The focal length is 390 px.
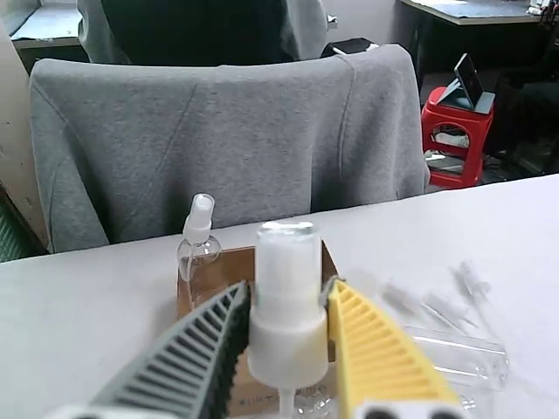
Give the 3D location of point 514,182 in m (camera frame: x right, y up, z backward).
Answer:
(0.337, 0.040, -0.571)

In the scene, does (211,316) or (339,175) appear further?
(339,175)

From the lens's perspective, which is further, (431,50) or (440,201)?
(431,50)

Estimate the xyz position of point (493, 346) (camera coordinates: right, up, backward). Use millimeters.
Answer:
(193, -125, -361)

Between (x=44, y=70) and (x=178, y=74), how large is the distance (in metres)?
0.14

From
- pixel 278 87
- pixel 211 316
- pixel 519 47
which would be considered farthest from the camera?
pixel 519 47

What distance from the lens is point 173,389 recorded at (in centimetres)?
8.2

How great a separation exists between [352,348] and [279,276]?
0.093 ft

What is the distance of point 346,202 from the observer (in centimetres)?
57.3

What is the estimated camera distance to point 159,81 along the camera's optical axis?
1.435ft

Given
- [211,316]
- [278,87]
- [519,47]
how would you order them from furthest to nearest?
[519,47] → [278,87] → [211,316]

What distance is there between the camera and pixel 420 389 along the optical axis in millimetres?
82

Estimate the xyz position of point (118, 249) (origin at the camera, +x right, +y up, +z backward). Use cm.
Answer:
(-20.8, -5.0, -50.6)

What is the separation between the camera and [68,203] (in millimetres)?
478

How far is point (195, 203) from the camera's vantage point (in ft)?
1.07

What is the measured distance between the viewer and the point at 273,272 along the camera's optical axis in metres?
0.11

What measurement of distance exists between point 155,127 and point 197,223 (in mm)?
192

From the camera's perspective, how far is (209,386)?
85 mm

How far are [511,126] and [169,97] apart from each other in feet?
4.85

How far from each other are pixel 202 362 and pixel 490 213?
51.9 cm

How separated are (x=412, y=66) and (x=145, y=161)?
1.181 ft

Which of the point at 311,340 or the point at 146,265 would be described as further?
the point at 146,265

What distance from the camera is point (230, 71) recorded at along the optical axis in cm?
45.2
